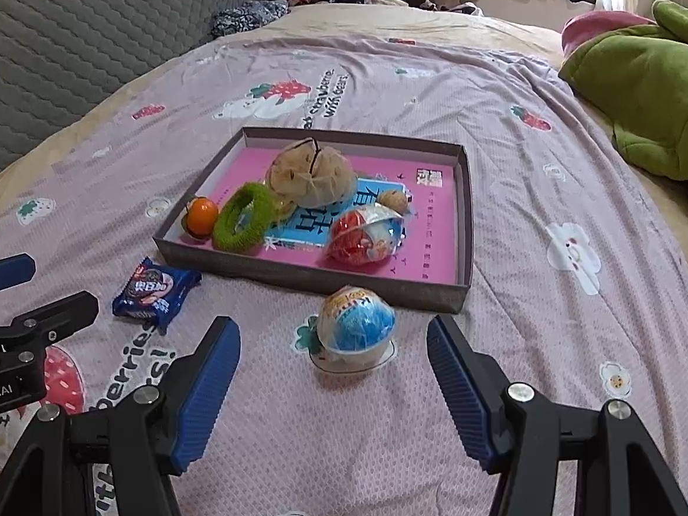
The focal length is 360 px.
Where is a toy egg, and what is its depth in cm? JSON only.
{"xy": [357, 322], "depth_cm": 21.8}
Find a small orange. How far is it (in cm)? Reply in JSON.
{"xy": [200, 213], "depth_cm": 34.7}
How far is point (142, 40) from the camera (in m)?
0.866
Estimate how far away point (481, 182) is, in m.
0.414
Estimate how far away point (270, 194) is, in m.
0.345
